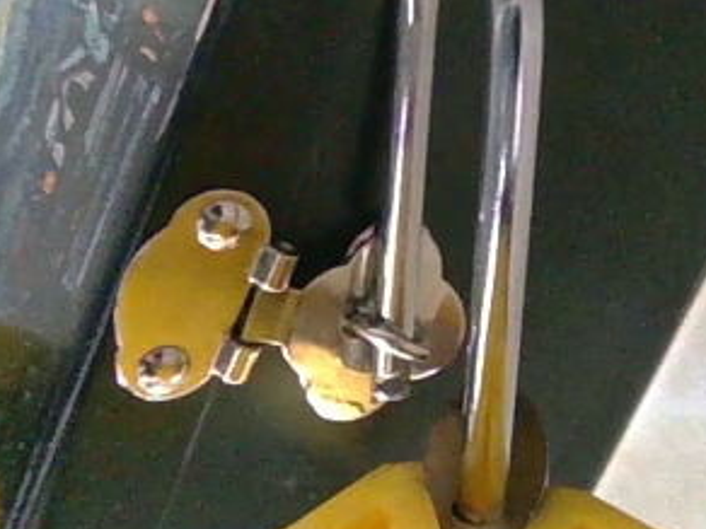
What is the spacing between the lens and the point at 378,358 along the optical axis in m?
0.109

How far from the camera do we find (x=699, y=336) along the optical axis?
0.445ft

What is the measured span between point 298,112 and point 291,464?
43 millimetres

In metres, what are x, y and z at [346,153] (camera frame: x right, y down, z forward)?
(-0.001, -0.012, 0.105)

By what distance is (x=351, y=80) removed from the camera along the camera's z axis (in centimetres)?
10.2

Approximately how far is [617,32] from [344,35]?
0.036m

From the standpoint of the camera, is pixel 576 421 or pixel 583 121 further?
pixel 576 421

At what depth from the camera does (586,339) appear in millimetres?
134

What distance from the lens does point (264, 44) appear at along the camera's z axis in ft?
0.321

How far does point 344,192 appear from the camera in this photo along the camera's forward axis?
107 mm

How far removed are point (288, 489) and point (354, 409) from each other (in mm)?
14

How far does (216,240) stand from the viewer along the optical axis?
0.336 ft

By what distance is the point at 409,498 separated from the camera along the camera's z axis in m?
0.088

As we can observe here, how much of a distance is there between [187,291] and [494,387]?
34mm

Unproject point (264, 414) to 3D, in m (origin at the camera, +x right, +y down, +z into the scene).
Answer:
(-0.010, 0.017, 0.113)

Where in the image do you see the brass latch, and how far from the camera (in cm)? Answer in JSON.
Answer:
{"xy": [223, 298], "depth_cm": 10.5}

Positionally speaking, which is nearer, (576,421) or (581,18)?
(581,18)
